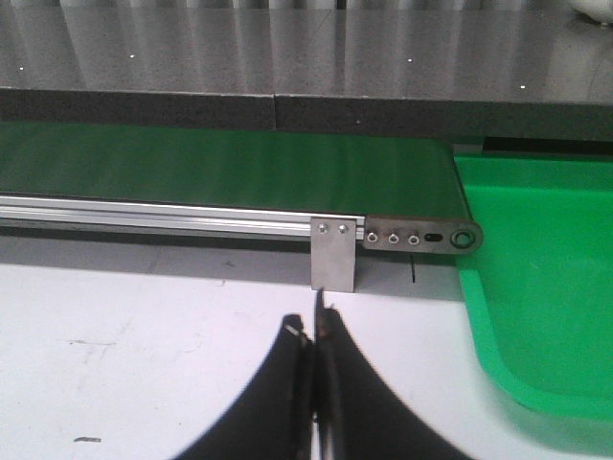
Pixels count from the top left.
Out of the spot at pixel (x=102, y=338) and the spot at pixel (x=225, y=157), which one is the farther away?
the spot at pixel (x=225, y=157)
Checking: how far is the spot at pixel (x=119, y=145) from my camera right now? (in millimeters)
approximately 442mm
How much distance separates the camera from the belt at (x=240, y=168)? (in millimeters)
approximately 401mm
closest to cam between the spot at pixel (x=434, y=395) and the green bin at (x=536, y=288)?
the spot at pixel (x=434, y=395)
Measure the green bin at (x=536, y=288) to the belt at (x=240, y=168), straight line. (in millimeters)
approximately 258mm
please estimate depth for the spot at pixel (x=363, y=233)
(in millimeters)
approximately 342mm
